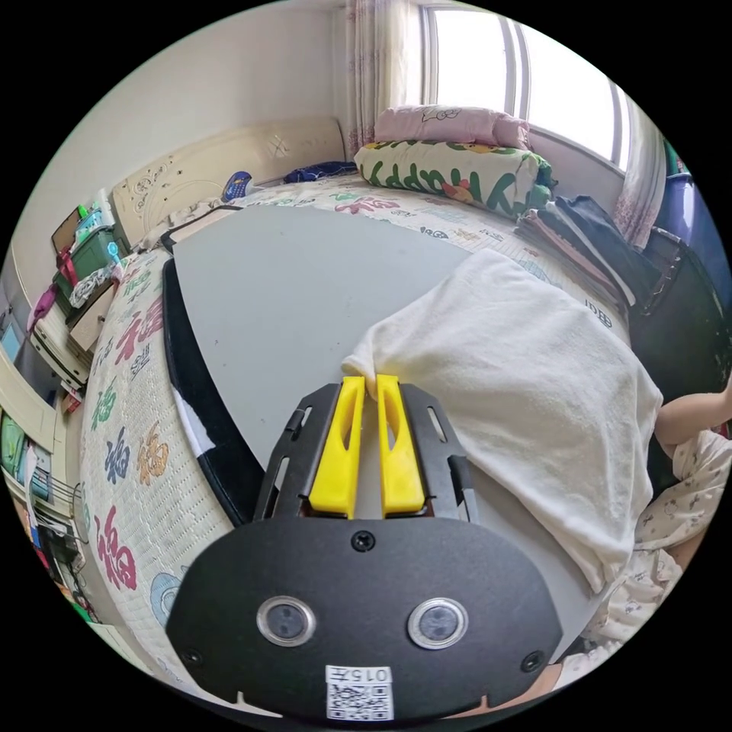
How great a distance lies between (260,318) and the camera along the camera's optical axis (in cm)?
26.8

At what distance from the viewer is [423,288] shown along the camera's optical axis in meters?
0.30

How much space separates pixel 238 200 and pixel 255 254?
1.33 m

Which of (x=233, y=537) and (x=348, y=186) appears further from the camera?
(x=348, y=186)

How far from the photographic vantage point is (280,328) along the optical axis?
255 millimetres

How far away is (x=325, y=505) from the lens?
6.0cm

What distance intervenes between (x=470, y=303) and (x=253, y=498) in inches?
11.76

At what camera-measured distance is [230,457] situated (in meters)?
0.17

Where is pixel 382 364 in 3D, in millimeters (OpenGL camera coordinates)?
(11, 8, -188)

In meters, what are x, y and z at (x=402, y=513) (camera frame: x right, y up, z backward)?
(0.010, -0.046, -0.060)

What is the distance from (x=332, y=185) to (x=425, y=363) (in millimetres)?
1446

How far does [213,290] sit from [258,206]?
86.7cm

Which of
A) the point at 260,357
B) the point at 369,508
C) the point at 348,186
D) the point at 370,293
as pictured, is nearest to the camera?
the point at 369,508

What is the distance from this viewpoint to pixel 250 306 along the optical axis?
0.28 m

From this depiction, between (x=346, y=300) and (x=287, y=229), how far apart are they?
15.76 inches

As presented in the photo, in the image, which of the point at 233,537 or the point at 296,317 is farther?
the point at 296,317

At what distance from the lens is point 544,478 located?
0.12m

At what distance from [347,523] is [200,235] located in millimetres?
1107

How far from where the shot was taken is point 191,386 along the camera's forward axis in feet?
0.68

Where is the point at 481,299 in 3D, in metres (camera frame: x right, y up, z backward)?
(0.136, 0.090, -0.231)

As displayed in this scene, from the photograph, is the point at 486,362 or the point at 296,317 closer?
the point at 486,362

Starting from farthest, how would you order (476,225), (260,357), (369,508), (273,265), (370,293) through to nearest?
(476,225) → (273,265) → (370,293) → (260,357) → (369,508)

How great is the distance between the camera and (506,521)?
0.12 meters
